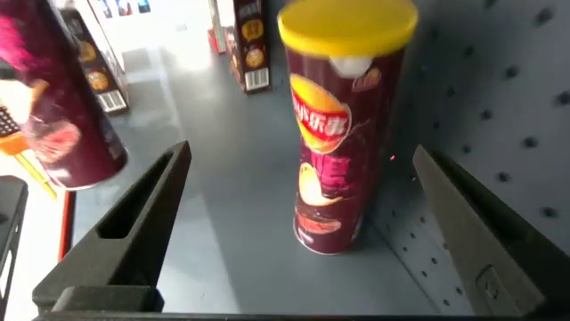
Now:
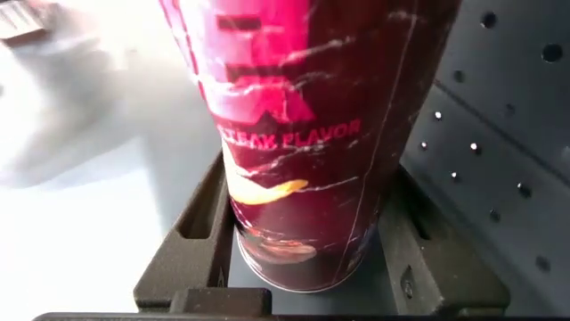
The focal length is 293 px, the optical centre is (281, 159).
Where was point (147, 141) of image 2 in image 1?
[200, 187]
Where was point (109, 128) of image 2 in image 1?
hidden
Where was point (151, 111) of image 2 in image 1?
[202, 166]
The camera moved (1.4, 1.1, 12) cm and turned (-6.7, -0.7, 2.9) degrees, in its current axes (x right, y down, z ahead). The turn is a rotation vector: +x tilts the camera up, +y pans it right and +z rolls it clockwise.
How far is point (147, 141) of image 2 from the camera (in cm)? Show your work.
Match in image 1: (200, 187)
Lens distortion: small
Corrected for the turn = (200, 187) rotated by (6.7, 0.7, -2.9) degrees = (205, 157)
Parallax in x = 205 − 147 = 58 px
Pixels from centre = 205 − 281 = -76 px
Depth = (focal length × move right − pixels from centre × move ahead) ÷ parallax = (293 × 1.4 − (-76) × 12) ÷ 58 = (410.2 − (-912)) ÷ 58 = 1322.2 ÷ 58 = 22.8 cm
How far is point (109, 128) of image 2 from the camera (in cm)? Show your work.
Match in image 1: hidden, so can't triangulate
Depth ≈ 23.5 cm
